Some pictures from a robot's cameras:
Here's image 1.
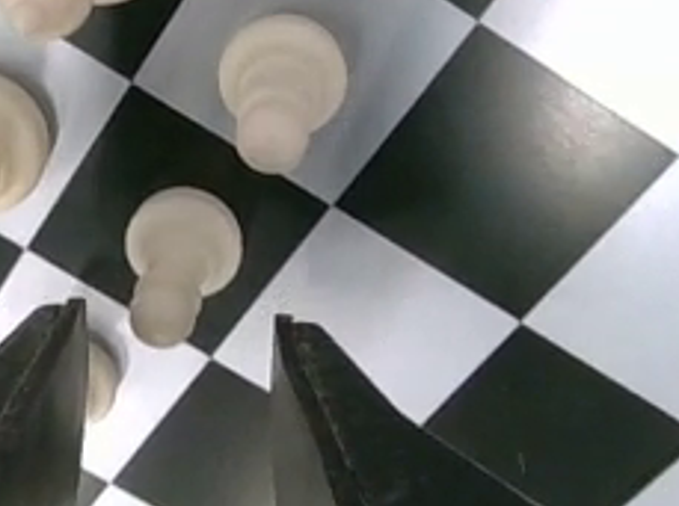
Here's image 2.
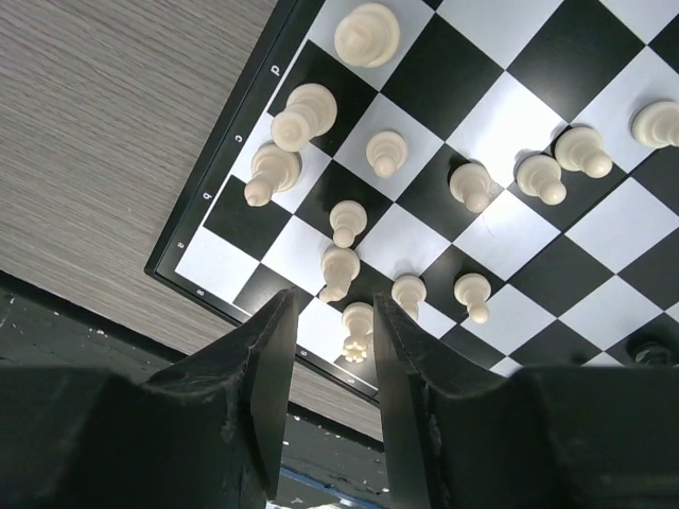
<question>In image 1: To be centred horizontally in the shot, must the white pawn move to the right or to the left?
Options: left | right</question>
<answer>right</answer>
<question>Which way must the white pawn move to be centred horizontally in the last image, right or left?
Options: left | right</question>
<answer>left</answer>
